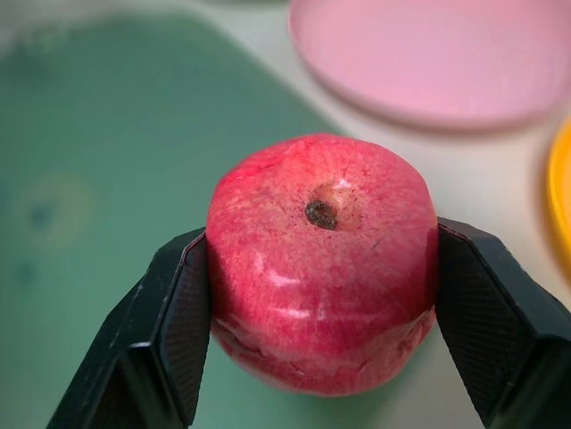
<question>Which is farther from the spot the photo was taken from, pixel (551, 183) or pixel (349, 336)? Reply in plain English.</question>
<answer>Pixel (551, 183) is farther.</answer>
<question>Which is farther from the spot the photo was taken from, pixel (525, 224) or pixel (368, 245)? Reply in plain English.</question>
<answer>Pixel (525, 224) is farther.</answer>
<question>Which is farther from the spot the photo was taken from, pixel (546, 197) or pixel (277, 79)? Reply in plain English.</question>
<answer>Pixel (277, 79) is farther.</answer>
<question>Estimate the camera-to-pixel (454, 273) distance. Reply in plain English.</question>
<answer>0.079 metres or so.</answer>
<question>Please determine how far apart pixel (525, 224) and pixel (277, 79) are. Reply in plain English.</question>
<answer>0.163 metres or so.</answer>
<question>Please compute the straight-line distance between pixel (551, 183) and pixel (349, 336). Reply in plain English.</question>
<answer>I get 0.156 metres.</answer>
